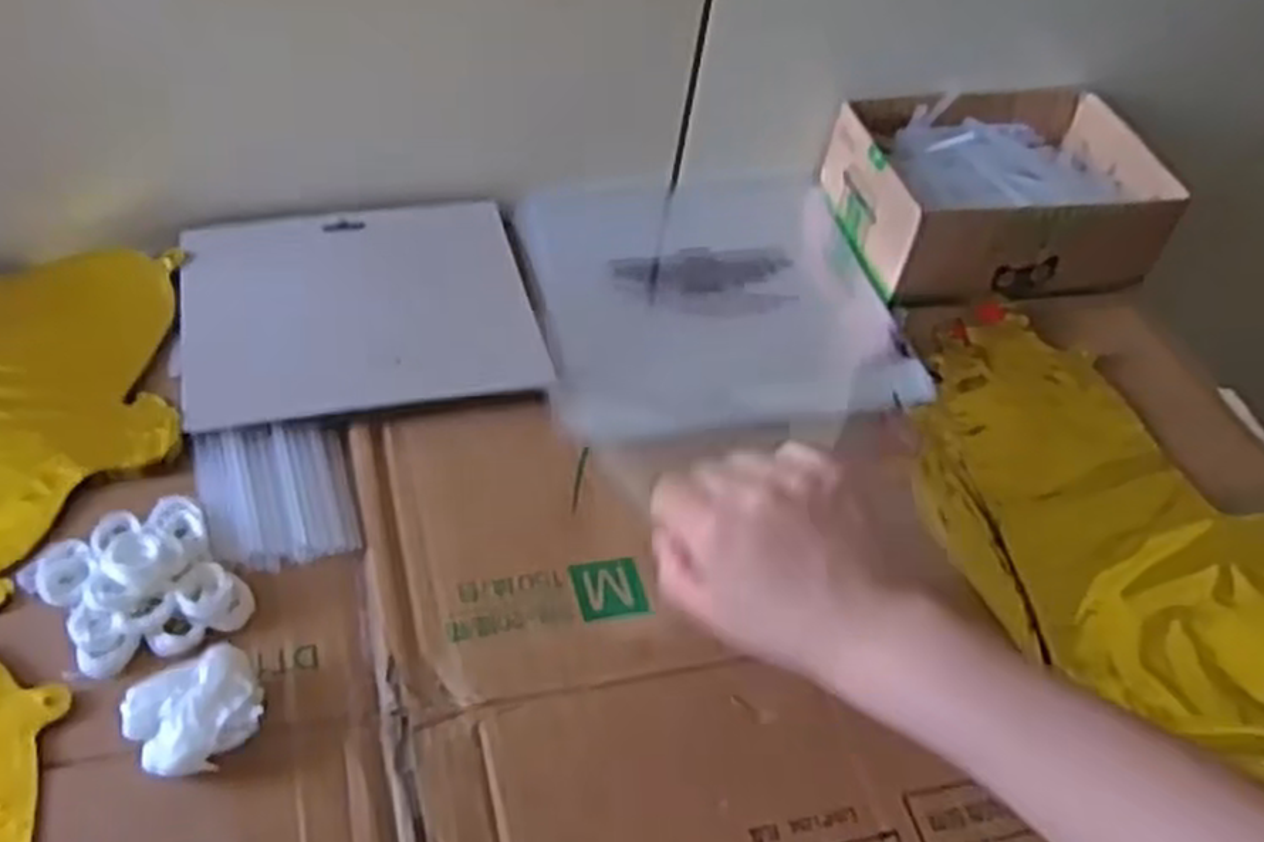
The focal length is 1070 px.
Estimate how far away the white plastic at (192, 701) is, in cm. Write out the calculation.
Endpoints: (123, 736), (256, 670)
True span ≈ 6.2 cm
Span in the image = sqrt((256 - 123)^2 + (736 - 670)^2) = 148 px
Depth = focal length * true span / span in the image = 1070 * 6.2 / 148 = 44.8 cm
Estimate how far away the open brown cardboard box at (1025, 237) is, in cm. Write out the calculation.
Endpoints: (832, 207), (1184, 186)
True span ≈ 22.5 cm
Span in the image = sqrt((1184 - 832)^2 + (207 - 186)^2) = 353 px
Depth = focal length * true span / span in the image = 1070 * 22.5 / 353 = 68.2 cm
